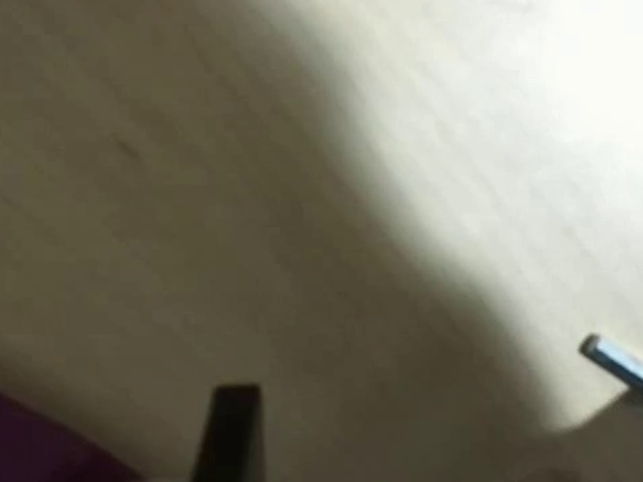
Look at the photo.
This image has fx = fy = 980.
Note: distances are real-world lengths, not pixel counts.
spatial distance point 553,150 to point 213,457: 9 cm.
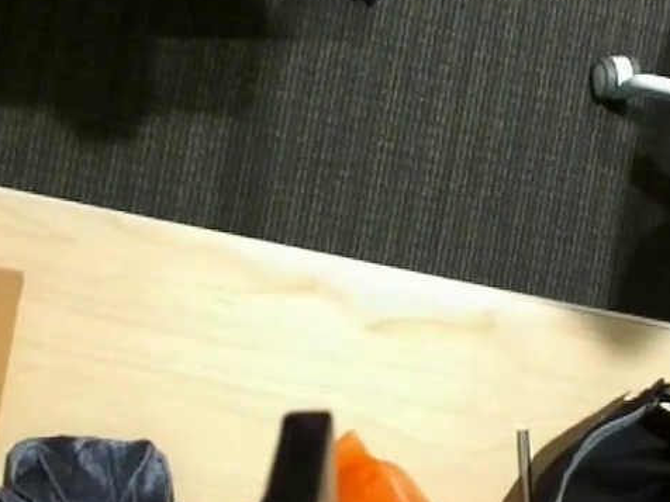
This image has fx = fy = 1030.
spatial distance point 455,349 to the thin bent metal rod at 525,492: 7 cm.
